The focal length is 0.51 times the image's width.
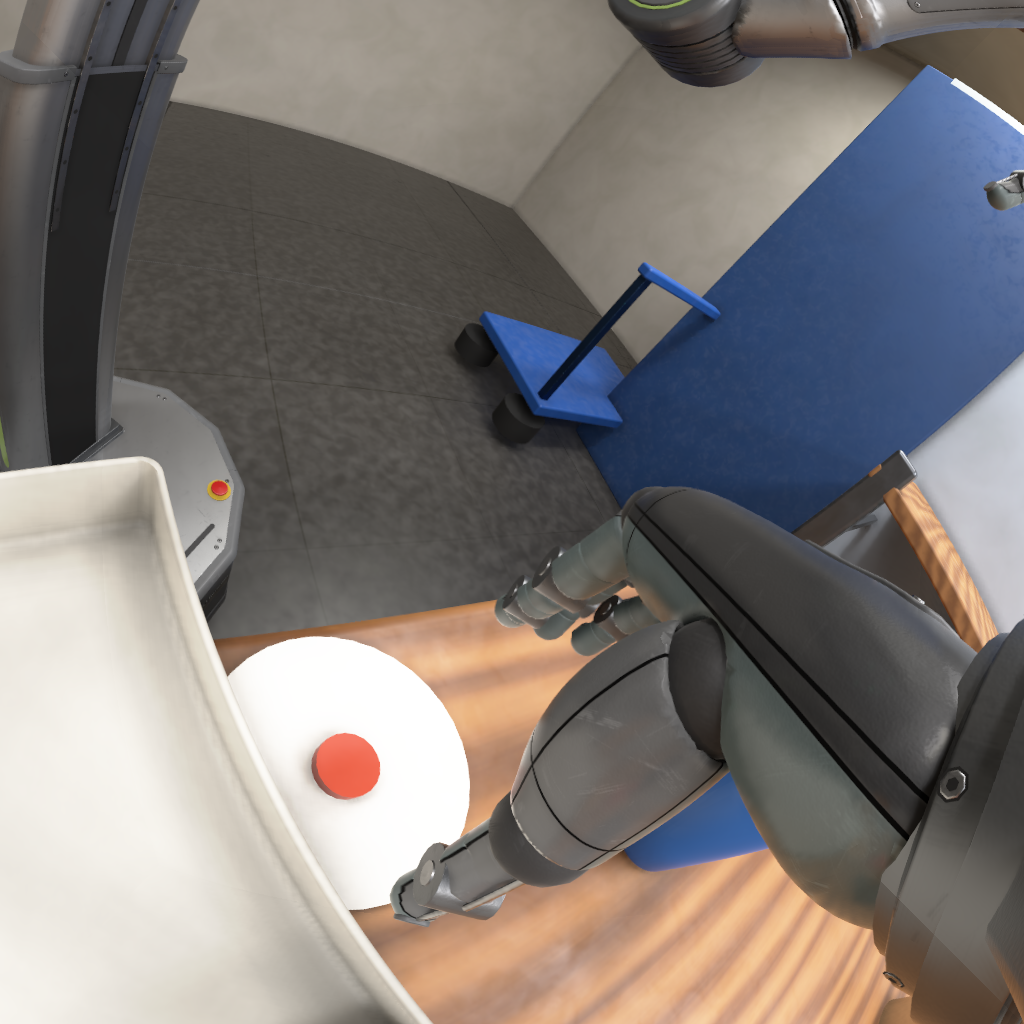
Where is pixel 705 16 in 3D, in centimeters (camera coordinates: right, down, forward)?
(12.6, -32.2, 21.3)

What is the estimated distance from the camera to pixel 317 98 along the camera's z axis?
2.752 m

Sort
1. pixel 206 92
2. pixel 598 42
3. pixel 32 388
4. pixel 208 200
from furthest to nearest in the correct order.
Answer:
1. pixel 598 42
2. pixel 206 92
3. pixel 208 200
4. pixel 32 388

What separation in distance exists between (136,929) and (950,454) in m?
1.895

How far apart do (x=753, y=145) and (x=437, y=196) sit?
2.309 metres

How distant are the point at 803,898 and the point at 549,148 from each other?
5.065 meters

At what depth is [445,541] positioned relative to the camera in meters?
1.493

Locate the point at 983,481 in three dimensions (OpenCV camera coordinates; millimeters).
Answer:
(1433, -93, 1129)

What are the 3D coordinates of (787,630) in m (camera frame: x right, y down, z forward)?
(0.041, 0.017, 0.068)

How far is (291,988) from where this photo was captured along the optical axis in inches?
5.81

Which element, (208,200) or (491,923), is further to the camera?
(208,200)

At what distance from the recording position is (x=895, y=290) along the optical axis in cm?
127.0

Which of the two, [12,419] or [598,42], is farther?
[598,42]

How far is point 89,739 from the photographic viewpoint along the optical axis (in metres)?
0.174

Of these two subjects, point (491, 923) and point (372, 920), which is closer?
point (372, 920)

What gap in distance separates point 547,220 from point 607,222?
0.693 metres

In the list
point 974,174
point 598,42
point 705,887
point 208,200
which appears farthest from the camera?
point 598,42

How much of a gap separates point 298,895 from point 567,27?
15.825ft

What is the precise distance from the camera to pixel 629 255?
345.2cm

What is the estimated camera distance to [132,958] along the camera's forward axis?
0.390 ft

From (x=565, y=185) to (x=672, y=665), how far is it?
4.739m

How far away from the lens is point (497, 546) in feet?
5.263

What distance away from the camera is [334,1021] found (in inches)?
5.67
